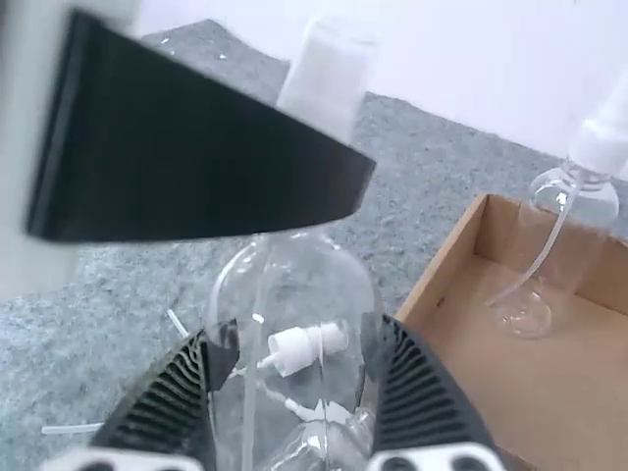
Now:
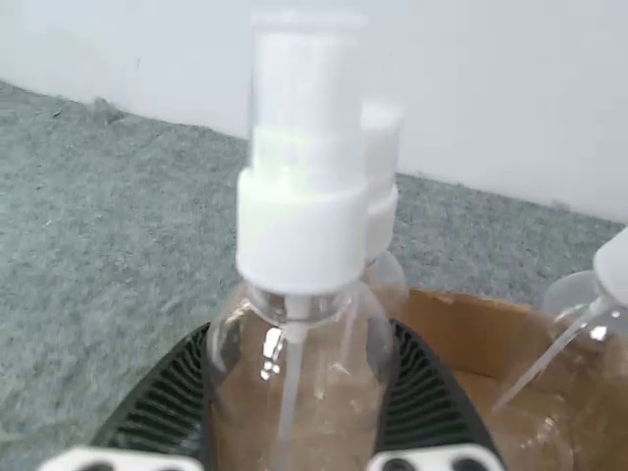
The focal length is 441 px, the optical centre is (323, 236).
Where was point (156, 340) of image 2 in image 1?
[377, 240]
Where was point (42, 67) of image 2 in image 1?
[282, 36]
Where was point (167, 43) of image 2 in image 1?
[395, 28]
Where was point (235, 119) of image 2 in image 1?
[435, 97]
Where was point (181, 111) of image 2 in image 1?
[388, 85]
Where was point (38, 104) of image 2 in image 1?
[273, 66]
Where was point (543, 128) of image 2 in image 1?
out of view
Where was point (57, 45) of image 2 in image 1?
[300, 20]
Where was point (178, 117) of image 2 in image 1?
[383, 90]
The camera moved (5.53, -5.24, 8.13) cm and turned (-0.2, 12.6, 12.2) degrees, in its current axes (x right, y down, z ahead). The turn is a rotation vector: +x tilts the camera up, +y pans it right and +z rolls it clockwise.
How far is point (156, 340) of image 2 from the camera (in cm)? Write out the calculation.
Match in image 1: (377, 240)
Lens distortion: small
With the camera's turn undone = (377, 240) rotated by (0.2, -12.6, -12.2) degrees = (280, 237)
Shift in x = 280 - 156 = 124 px
Pixels from centre = 280 - 323 = -43 px
Depth = (focal length * move right - pixels from centre * move ahead) / shift = (441 * 5.53 - (-43) * 8.13) / 124 = (2438.73 - (-349.59)) / 124 = 2788.32 / 124 = 22.5 cm
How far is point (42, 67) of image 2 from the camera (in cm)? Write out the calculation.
Match in image 1: (282, 36)
Lens distortion: small
With the camera's turn undone = (282, 36) rotated by (0.2, -12.6, -12.2) degrees = (136, 47)
Shift in x = 136 - 42 = 94 px
Pixels from centre = 136 - 323 = -187 px
Depth = (focal length * move right - pixels from centre * move ahead) / shift = (441 * 5.53 - (-187) * 8.13) / 94 = (2438.73 - (-1520.31)) / 94 = 3959.04 / 94 = 42.1 cm
